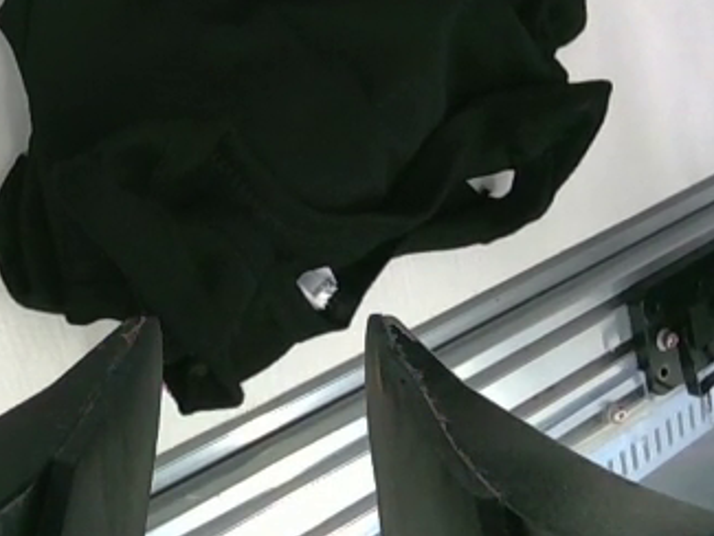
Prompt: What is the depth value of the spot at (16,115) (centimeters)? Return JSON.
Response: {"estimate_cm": 30.1}

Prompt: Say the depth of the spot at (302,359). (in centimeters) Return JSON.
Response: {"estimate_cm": 39.3}

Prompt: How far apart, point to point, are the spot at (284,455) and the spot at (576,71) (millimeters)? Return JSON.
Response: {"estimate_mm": 253}

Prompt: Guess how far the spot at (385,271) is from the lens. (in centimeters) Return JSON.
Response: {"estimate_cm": 41.2}

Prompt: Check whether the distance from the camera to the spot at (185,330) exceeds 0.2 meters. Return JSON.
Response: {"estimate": true}

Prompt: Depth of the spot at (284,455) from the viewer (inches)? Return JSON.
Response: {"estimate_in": 15.6}

